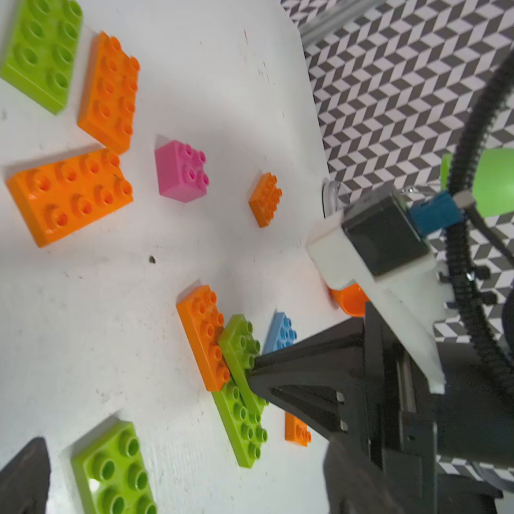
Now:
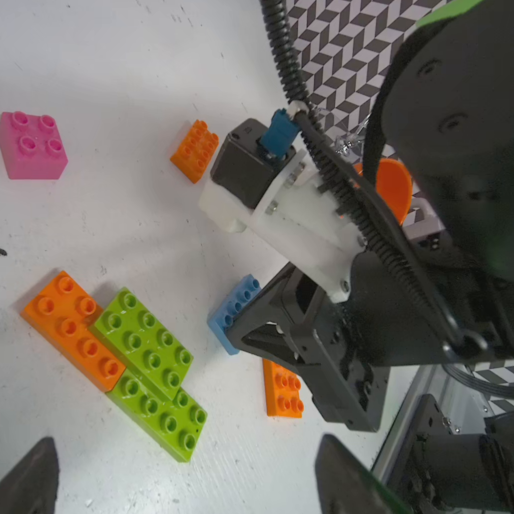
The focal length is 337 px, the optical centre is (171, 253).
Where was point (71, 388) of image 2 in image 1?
[182, 389]
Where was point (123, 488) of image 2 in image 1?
[206, 481]
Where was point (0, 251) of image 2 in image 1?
[151, 258]
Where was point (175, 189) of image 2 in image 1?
[248, 229]
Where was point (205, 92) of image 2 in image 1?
[271, 146]
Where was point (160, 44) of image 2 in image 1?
[249, 94]
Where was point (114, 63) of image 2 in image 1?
[223, 104]
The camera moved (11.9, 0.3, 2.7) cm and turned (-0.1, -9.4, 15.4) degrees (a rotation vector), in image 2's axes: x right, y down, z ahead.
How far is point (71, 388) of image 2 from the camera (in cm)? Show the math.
Same point in image 1: (182, 389)
Lens distortion: small, but non-square pixels can throw off triangulation
Estimated depth ≈ 18.5 cm
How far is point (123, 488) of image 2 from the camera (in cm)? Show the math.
Same point in image 1: (206, 481)
Lens distortion: small, but non-square pixels can throw off triangulation
Estimated depth ≈ 18.3 cm
